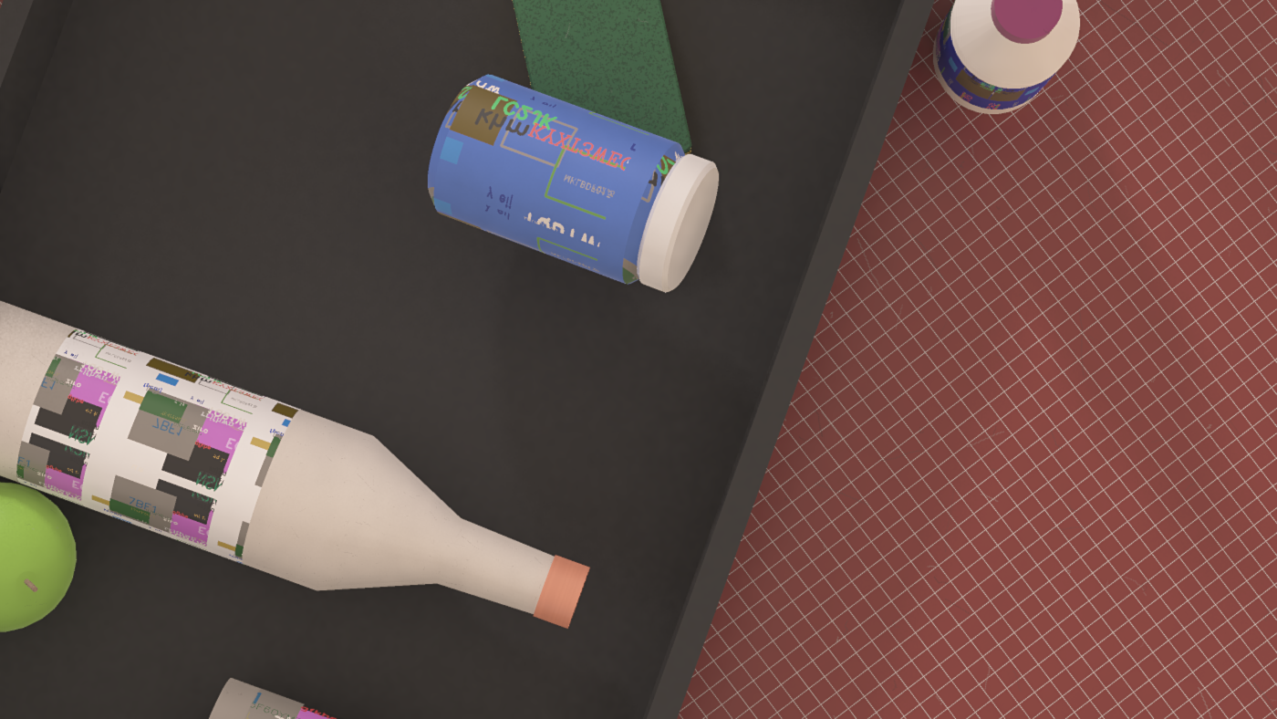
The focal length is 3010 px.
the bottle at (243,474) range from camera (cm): 135
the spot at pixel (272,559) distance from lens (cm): 137
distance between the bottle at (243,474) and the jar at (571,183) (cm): 20
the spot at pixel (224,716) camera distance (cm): 137
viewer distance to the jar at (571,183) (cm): 133
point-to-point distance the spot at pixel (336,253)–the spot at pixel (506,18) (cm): 14
